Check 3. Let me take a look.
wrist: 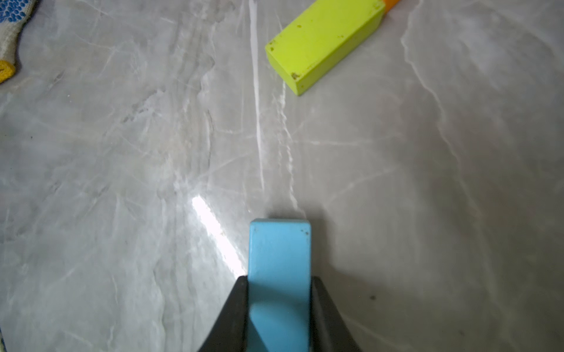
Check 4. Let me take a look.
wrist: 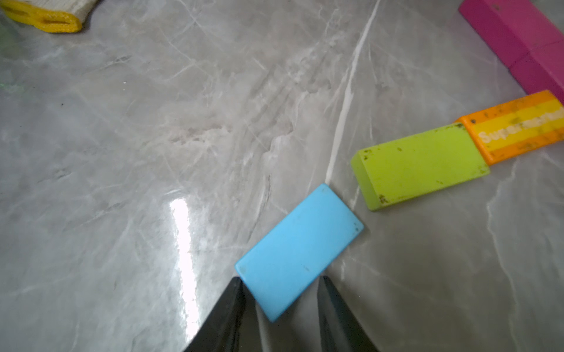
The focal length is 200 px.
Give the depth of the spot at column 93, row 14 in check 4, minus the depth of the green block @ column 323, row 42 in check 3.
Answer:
5.5cm
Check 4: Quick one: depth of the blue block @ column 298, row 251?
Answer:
9.3cm
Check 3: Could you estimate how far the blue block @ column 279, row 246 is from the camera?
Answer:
8.8cm
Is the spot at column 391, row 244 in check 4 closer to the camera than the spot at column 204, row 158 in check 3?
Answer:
yep
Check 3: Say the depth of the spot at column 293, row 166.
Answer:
11.4cm
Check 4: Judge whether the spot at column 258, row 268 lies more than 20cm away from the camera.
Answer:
nope
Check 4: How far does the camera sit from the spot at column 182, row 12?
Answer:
16.1cm
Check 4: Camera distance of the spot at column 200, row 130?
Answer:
12.8cm
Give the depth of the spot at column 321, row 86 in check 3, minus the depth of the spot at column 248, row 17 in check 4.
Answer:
-3.9cm
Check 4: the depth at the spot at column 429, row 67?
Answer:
14.0cm
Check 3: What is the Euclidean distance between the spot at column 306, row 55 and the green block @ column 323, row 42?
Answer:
1.1cm
